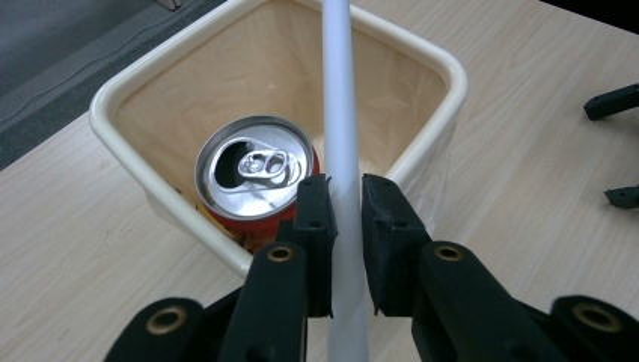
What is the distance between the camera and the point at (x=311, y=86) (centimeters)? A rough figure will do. 28 centimeters.
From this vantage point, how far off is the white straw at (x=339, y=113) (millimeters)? 124 millimeters.
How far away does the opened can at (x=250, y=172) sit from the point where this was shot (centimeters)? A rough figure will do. 14 centimeters.
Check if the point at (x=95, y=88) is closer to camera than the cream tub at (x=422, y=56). No.
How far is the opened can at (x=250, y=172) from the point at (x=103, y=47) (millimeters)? 1791 millimeters.
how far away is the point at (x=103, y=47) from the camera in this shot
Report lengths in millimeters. 1514 millimeters.
